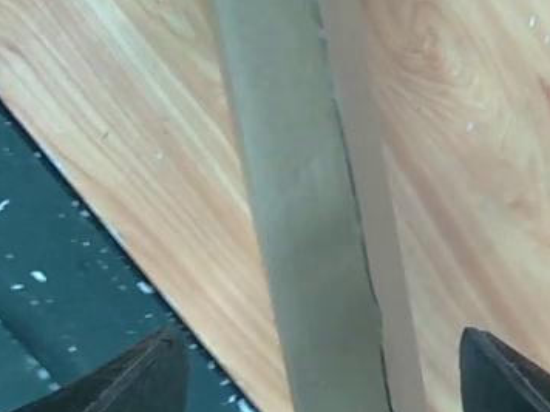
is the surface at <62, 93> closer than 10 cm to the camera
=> No.
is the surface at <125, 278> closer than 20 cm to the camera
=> No.
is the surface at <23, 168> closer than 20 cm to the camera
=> No.
